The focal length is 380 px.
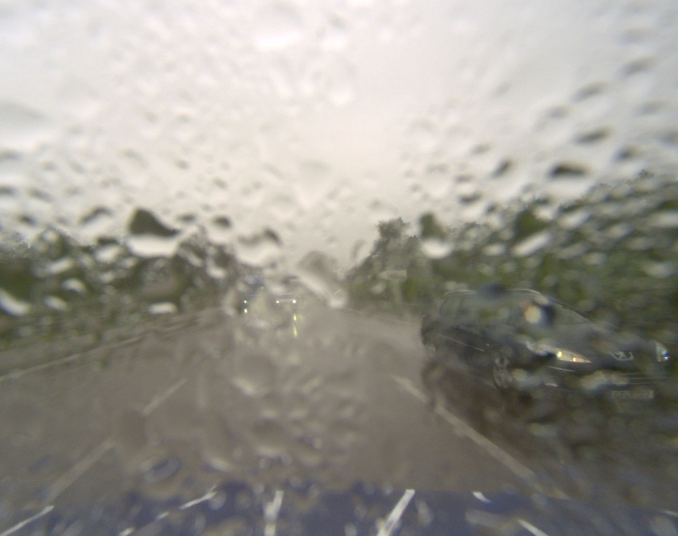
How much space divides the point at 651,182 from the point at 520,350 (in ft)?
139

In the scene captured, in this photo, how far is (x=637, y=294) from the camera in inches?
328

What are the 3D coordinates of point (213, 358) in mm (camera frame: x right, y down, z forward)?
(-3257, 2326, 9292)

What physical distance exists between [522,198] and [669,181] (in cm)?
1449

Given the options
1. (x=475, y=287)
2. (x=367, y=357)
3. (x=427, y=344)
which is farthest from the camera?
(x=475, y=287)

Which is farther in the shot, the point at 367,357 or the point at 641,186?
the point at 641,186

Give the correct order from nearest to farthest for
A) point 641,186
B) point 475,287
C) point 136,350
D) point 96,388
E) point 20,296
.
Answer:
point 96,388, point 136,350, point 475,287, point 20,296, point 641,186

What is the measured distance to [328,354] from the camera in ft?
33.0

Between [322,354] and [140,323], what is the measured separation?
1702cm

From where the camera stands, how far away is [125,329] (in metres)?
18.9

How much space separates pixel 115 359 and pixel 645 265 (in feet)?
40.9

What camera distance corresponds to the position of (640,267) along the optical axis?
8.85 metres

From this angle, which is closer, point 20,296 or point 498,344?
point 498,344

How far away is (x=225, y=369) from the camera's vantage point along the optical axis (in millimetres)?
7863

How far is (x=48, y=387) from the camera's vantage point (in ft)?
21.3

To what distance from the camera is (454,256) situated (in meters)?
68.1

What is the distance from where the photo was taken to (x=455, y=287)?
1669cm

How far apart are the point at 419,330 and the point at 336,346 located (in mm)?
3367

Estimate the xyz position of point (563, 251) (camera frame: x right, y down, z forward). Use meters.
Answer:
(21.30, -1.38, 41.83)

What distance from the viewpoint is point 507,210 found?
5801cm

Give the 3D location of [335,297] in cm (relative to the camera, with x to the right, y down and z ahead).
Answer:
(-89, 394, 5009)

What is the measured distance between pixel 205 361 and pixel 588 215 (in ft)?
134

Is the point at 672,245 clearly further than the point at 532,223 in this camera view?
No
